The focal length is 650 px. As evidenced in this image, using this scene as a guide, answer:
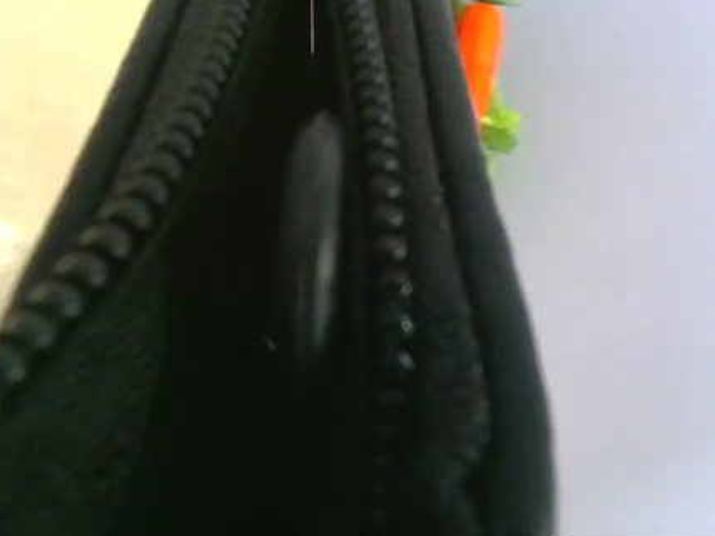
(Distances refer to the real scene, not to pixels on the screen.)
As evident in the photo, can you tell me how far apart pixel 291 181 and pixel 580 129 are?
0.786m

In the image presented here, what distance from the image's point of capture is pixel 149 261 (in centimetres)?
6.4

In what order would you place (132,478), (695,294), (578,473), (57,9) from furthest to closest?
(578,473) → (695,294) → (57,9) → (132,478)

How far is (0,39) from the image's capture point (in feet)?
1.309

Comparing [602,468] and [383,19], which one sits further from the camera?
[602,468]

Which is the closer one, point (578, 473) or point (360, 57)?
point (360, 57)

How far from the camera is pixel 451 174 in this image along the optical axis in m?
0.069

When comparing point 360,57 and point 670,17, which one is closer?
point 360,57

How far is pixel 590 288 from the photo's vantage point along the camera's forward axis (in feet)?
2.545

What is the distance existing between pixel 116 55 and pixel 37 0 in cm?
6.0

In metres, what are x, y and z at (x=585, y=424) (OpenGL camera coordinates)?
(0.275, -0.189, -0.769)

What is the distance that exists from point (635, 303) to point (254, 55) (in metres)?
0.750

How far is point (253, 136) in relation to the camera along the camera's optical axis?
77 millimetres

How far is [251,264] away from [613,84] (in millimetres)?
800

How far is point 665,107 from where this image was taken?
742 mm

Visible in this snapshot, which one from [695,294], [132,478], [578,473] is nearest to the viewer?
[132,478]

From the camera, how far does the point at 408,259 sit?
0.065m

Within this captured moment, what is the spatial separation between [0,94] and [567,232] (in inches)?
24.42

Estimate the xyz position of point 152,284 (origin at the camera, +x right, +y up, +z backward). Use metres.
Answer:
(-0.020, -0.002, -0.064)

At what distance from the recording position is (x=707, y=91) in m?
0.719

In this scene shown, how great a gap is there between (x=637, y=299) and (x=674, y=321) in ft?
0.152

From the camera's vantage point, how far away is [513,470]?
2.18 inches

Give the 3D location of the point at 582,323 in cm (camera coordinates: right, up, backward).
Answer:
(27.2, -6.7, -77.9)
